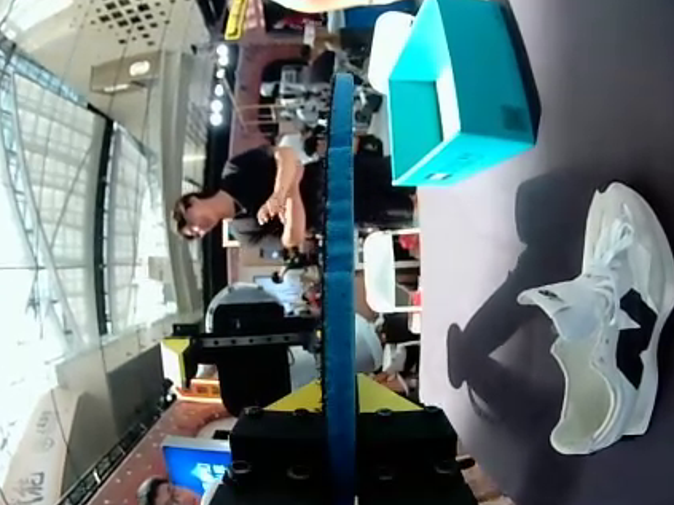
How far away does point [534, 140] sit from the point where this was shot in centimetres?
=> 44.3 cm
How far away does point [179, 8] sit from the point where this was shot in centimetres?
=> 442.3 cm
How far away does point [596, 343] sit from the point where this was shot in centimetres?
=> 22.5 cm
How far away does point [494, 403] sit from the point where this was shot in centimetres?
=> 56.8 cm
